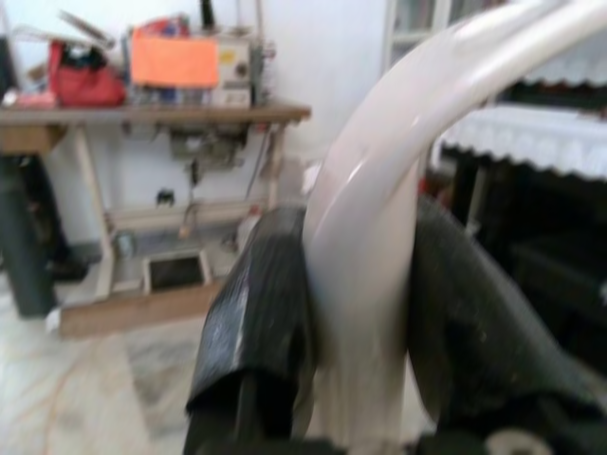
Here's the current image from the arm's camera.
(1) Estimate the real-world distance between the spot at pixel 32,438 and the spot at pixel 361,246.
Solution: 1169 mm
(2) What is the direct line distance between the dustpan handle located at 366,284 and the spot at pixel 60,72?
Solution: 1376 mm
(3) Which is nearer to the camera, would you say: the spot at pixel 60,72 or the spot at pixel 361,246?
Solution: the spot at pixel 361,246
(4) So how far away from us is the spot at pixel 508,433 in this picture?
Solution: 67 mm
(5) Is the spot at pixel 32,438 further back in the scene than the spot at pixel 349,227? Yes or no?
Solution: yes
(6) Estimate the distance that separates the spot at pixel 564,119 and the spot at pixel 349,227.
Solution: 1121 mm
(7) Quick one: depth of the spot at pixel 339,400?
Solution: 78 mm
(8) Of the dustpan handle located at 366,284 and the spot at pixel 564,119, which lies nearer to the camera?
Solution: the dustpan handle located at 366,284
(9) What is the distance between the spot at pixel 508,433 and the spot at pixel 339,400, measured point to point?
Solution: 31 mm
